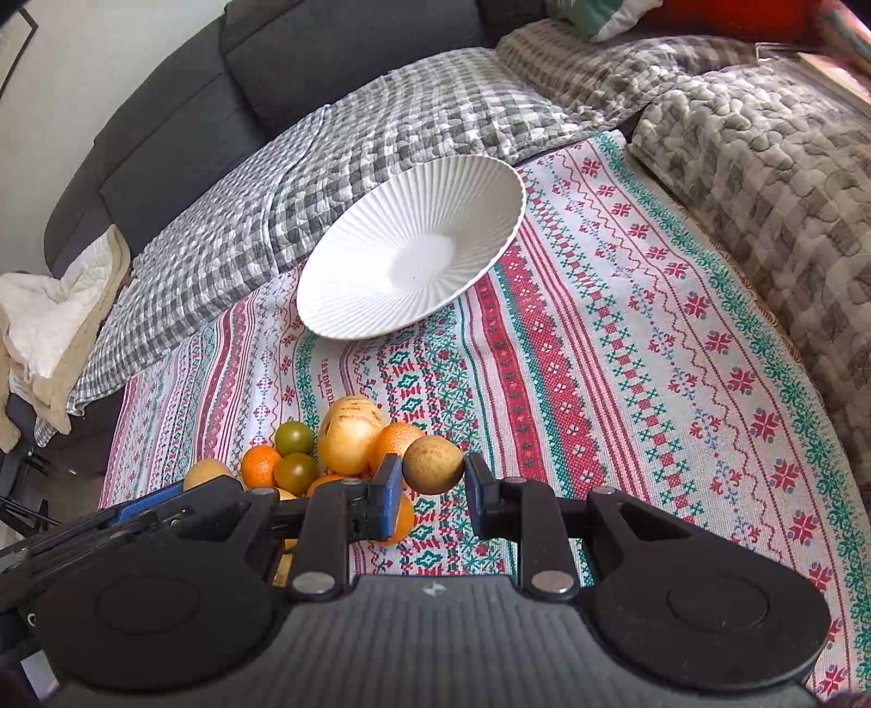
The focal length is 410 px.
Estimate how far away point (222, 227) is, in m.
0.486
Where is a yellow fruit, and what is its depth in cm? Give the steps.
Pixel: (351, 441)
Opposite edges: (333, 472), (365, 397)
Apparent size = √((365 - 333)² + (472 - 397)²) = 82 px
Actual size ≈ 5.1 cm
Depth = focal length · actual size / apparent size = 410 · 5.1 / 82 = 25.5 cm
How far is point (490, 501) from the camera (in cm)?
9.9
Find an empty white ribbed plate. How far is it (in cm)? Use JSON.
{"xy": [354, 305], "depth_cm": 32.1}
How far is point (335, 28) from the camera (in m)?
0.583
